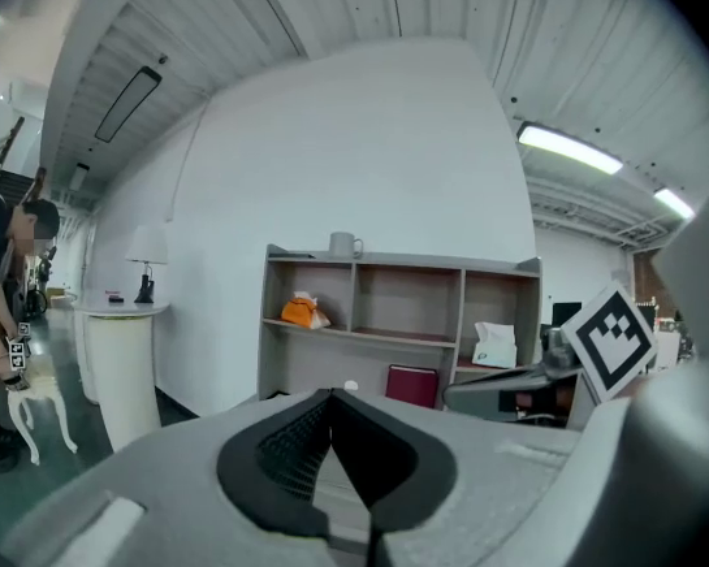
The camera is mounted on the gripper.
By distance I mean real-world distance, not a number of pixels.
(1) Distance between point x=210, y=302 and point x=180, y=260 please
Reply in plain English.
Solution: That's roughly 40.1 centimeters.
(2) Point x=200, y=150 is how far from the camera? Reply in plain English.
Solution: Somewhere near 99.1 centimeters.
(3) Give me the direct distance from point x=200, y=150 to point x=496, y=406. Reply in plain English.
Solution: That's roughly 179.3 centimeters.
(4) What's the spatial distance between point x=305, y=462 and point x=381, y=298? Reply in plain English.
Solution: Roughly 62.2 centimeters in a straight line.
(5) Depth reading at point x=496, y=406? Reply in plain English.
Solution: Maybe 13.1 centimeters.
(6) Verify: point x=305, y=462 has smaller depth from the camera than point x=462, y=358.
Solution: yes
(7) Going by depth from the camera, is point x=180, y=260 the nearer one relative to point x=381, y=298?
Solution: no
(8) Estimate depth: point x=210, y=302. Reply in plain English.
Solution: Around 83.9 centimeters.
